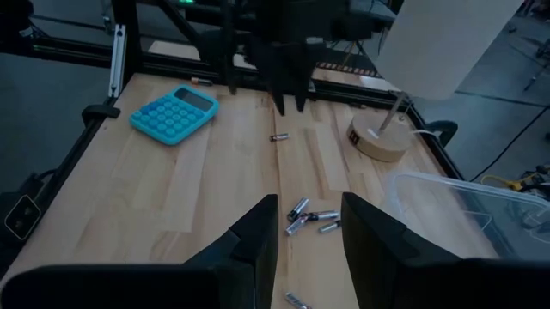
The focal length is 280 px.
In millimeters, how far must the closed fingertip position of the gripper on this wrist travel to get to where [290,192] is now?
387

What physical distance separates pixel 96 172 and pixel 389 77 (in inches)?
20.63

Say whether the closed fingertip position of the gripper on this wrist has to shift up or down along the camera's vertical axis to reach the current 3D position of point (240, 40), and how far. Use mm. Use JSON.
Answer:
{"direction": "up", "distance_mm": 137}

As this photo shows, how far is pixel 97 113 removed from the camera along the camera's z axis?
52.1 cm

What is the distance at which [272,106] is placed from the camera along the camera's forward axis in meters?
0.67

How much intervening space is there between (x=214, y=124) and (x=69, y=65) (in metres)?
0.38

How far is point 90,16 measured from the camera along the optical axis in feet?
8.43

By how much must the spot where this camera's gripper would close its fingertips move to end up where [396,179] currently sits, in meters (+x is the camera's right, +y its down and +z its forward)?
(0.139, 0.011, 0.246)

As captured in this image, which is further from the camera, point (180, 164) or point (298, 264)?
point (180, 164)

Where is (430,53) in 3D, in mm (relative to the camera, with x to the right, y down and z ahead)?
(249, -168, 454)

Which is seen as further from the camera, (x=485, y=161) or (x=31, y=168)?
(x=485, y=161)

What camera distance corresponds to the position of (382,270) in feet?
0.22

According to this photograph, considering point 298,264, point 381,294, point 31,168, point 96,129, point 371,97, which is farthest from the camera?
point 371,97

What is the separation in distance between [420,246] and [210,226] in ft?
1.26

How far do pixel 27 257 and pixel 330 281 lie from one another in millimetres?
383

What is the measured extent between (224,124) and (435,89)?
401mm

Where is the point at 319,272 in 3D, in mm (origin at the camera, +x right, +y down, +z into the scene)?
(58, 166, 398)

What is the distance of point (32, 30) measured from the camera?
2.014 feet

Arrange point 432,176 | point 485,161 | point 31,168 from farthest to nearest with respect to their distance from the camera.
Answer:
1. point 485,161
2. point 31,168
3. point 432,176

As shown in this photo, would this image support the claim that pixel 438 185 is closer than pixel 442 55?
Yes

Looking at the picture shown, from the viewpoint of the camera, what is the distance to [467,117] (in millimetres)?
2800

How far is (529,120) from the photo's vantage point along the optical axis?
3.06 meters

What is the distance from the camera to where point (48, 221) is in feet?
1.21

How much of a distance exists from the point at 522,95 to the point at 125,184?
176.25 inches

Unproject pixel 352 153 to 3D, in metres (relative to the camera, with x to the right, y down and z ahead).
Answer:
(0.162, -0.007, 0.610)

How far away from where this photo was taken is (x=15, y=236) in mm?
325

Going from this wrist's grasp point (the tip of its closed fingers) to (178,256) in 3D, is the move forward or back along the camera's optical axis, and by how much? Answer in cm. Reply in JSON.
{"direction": "forward", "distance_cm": 26.4}
